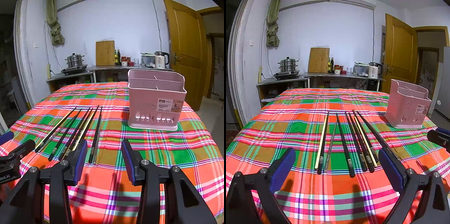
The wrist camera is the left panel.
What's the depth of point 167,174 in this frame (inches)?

Depth: 2.6 in.

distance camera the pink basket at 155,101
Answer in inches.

9.0 in or so.

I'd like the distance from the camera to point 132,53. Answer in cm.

Estimated at 152.1 cm.

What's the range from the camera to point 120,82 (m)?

Maybe 0.669 m.

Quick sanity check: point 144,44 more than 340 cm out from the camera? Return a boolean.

false

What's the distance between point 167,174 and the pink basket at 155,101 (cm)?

Roughly 18.6 cm.

